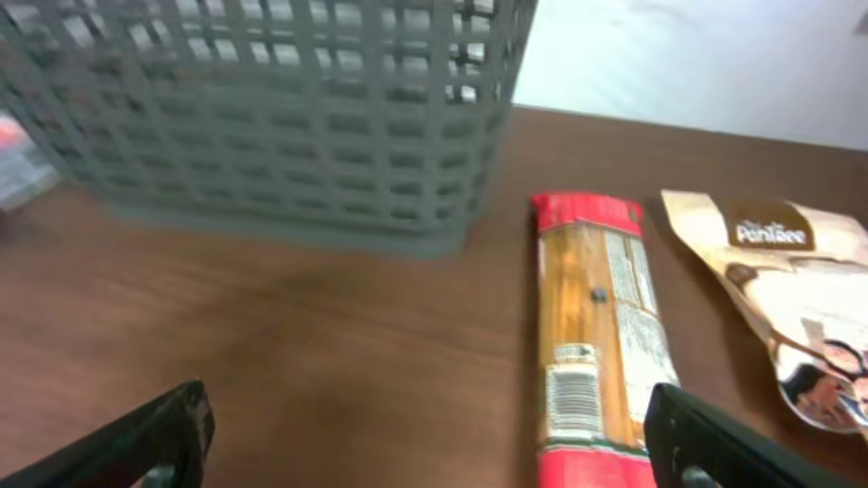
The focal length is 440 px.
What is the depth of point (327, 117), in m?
0.265
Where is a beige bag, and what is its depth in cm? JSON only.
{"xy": [781, 250], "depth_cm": 36.7}
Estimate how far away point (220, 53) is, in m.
0.246
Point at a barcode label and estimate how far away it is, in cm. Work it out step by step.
Pixel: (574, 408)
Edges: (572, 365), (576, 437)
Apparent size = √((576 − 572)² + (437 − 365)²) = 72 px
Actual size ≈ 4.0 cm
Depth = focal length × actual size ÷ apparent size = 440 × 4.0 ÷ 72 = 24.4 cm
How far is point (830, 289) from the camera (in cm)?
30.8
